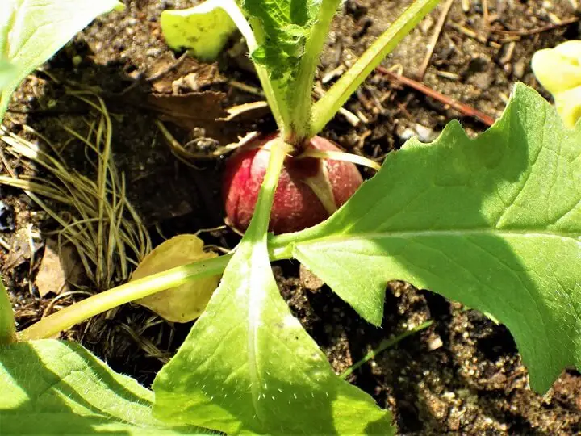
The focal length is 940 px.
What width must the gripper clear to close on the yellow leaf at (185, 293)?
1.9 cm
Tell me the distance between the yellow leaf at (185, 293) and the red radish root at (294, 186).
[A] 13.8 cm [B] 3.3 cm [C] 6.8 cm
B
